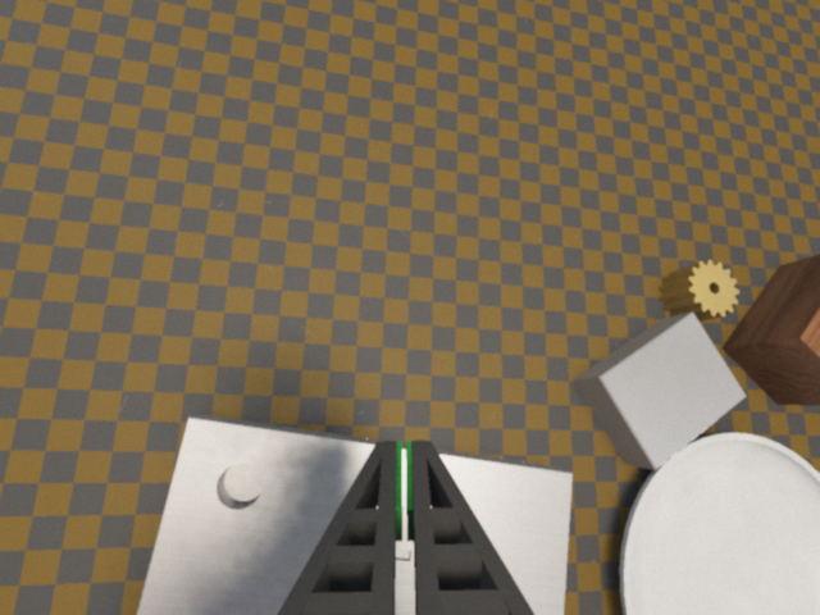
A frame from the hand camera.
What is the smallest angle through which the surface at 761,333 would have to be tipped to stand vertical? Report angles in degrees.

0

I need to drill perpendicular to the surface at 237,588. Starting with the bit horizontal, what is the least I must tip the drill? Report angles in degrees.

90

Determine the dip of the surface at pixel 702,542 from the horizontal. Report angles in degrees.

0

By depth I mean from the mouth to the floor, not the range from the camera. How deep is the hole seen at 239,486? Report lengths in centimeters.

1.5

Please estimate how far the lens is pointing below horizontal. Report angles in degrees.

74

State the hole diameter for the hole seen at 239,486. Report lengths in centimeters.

1.7

